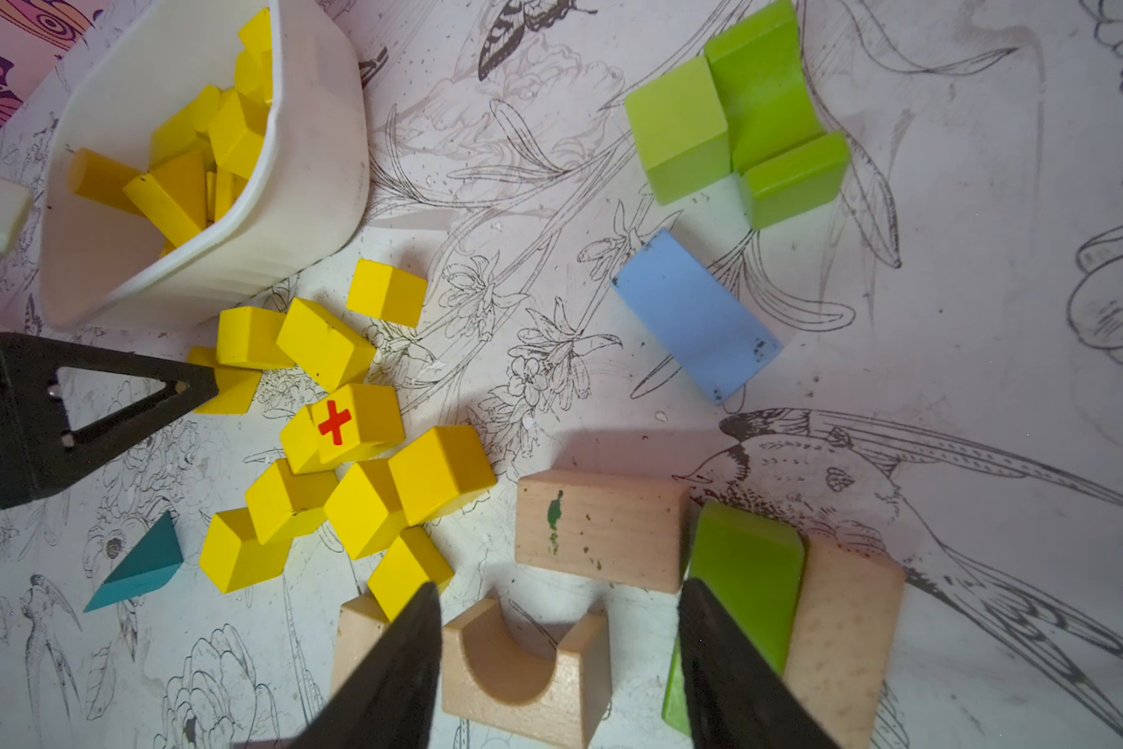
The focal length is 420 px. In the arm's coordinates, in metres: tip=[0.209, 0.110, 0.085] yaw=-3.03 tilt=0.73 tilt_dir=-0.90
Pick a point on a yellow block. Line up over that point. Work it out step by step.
Yellow block: at (442, 472)
Going straight down, the gripper lands at: (625, 552)
Error right in the image ≈ -0.077 m
Error up in the image ≈ 0.021 m
Image right, in the arm's axes = (cos(yaw), sin(yaw)) = (cos(-3.03), sin(-3.03)) = (-0.994, -0.111)
Image up, in the arm's axes = (-sin(yaw), cos(yaw)) = (0.111, -0.994)
Move = error right × image right + error up × image up = -0.077 × (-0.994, -0.111) + 0.021 × (0.111, -0.994) = (0.079, -0.012) m
Goal = tip + move = (0.209, 0.110) + (0.079, -0.012) = (0.288, 0.098) m
Distance to move = √(0.079² + (-0.012)²) = 0.080 m
Already lined up (within 0.02 m)? 0.080 ≥ 0.02, so no
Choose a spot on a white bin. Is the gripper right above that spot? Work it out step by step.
White bin: at (292, 220)
Going straight down, the gripper lands at: (625, 552)
Error right in the image ≈ -0.166 m
Error up in the image ≈ 0.134 m
Image right, in the arm's axes = (cos(yaw), sin(yaw)) = (cos(-3.03), sin(-3.03)) = (-0.994, -0.111)
Image up, in the arm's axes = (-sin(yaw), cos(yaw)) = (0.111, -0.994)
Move = error right × image right + error up × image up = -0.166 × (-0.994, -0.111) + 0.134 × (0.111, -0.994) = (0.180, -0.115) m
Goal = tip + move = (0.209, 0.110) + (0.180, -0.115) = (0.389, -0.005) m
Distance to move = √(0.180² + (-0.115)²) = 0.214 m
Lined up (within 0.02 m)? 0.214 ≥ 0.02, so no
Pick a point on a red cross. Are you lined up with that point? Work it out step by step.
Red cross: at (338, 419)
Going straight down, the gripper lands at: (625, 552)
Error right in the image ≈ -0.140 m
Error up in the image ≈ 0.041 m
Image right, in the arm's axes = (cos(yaw), sin(yaw)) = (cos(-3.03), sin(-3.03)) = (-0.994, -0.111)
Image up, in the arm's axes = (-sin(yaw), cos(yaw)) = (0.111, -0.994)
Move = error right × image right + error up × image up = -0.140 × (-0.994, -0.111) + 0.041 × (0.111, -0.994) = (0.144, -0.025) m
Goal = tip + move = (0.209, 0.110) + (0.144, -0.025) = (0.353, 0.085) m
Distance to move = √(0.144² + (-0.025)²) = 0.146 m
Lined up (within 0.02 m)? 0.146 ≥ 0.02, so no
